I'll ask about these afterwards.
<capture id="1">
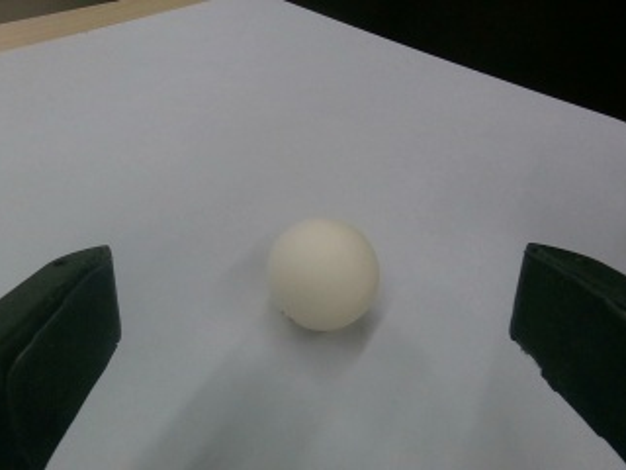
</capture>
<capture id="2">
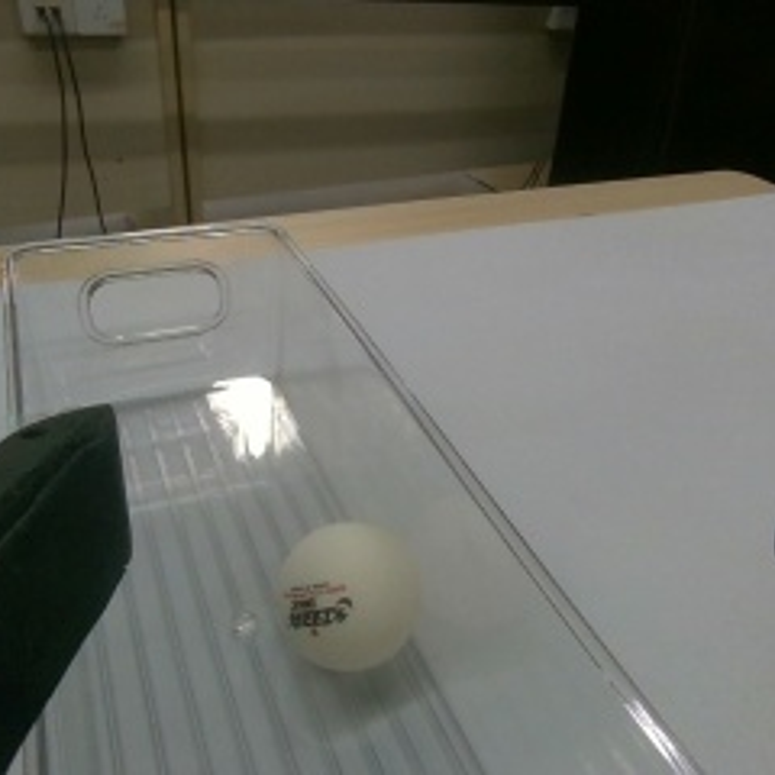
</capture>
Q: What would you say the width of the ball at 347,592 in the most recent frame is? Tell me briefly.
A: Just about 3.6 centimeters.
